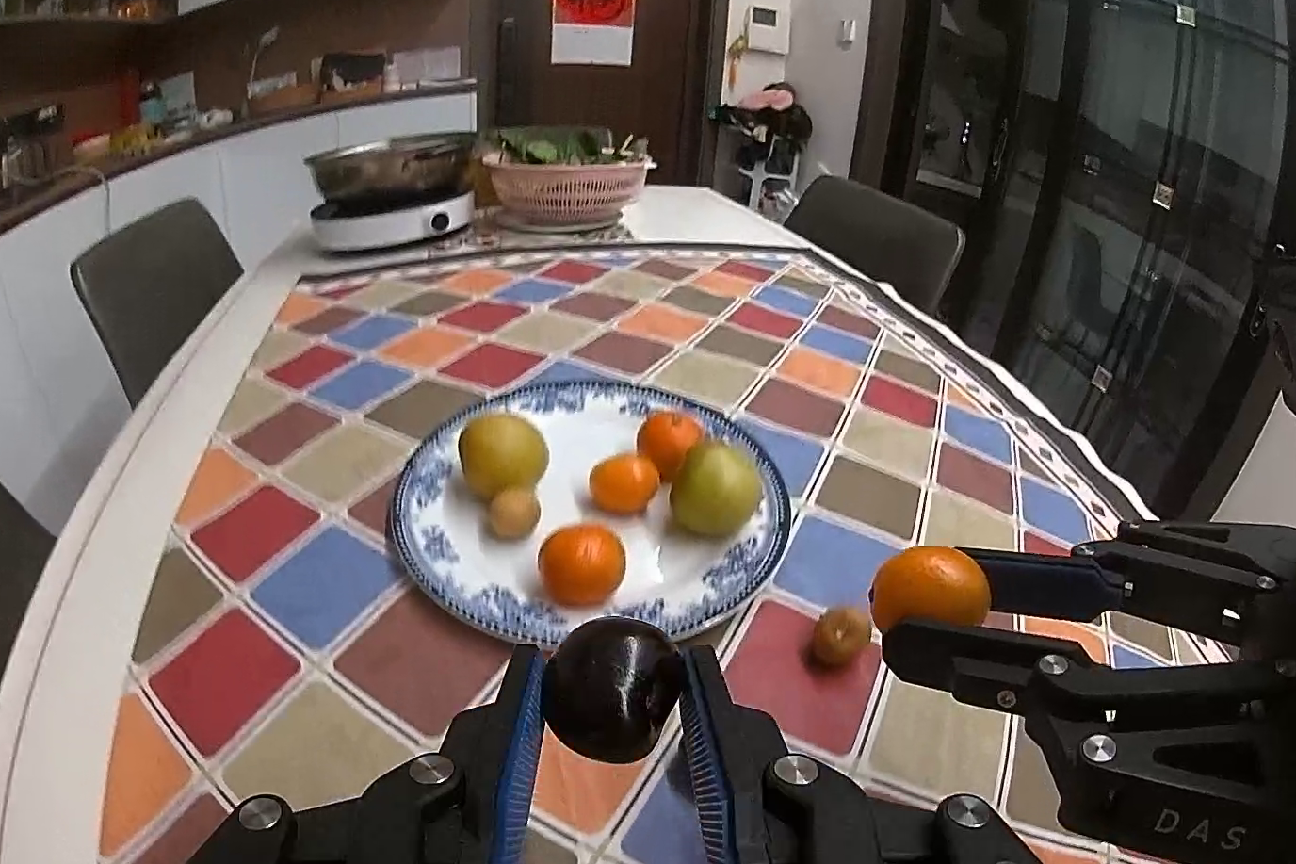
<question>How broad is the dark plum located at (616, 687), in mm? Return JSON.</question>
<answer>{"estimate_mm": 26}</answer>
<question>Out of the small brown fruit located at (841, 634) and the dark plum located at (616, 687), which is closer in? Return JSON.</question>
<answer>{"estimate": "dark plum"}</answer>
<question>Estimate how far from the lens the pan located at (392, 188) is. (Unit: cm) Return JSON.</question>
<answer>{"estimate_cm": 64.4}</answer>
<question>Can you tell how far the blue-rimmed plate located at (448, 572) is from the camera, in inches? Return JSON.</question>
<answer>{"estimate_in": 10.6}</answer>
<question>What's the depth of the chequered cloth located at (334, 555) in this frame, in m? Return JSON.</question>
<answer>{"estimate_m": 0.286}</answer>
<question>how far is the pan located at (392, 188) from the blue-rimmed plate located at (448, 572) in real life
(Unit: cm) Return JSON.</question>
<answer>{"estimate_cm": 63.3}</answer>
